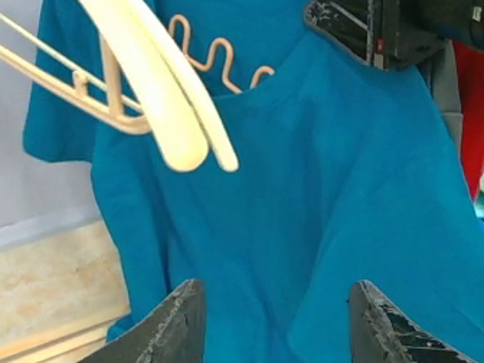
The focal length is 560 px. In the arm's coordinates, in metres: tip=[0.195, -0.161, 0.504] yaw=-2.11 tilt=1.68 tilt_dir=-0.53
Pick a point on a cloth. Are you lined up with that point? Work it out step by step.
Cloth: pixel (346, 192)
Going straight down, the gripper lands: below the image
Error right in the image ≈ 0.057 m
Error up in the image ≈ 0.212 m
Image right, in the arm's axes = (cos(yaw), sin(yaw)) = (cos(-2.11), sin(-2.11)) = (-0.513, -0.858)
Image up, in the arm's axes = (-sin(yaw), cos(yaw)) = (0.858, -0.513)
Move = error right * image right + error up * image up = 0.057 * (-0.513, -0.858) + 0.212 * (0.858, -0.513) = (0.153, -0.158) m
Goal = tip + move = (0.195, -0.161) + (0.153, -0.158) = (0.348, -0.319) m
Length of the move = sqrt(0.153^2 + (-0.158)^2) = 0.220 m
Lined up (within 0.02 m)? 0.220 >= 0.02, so no
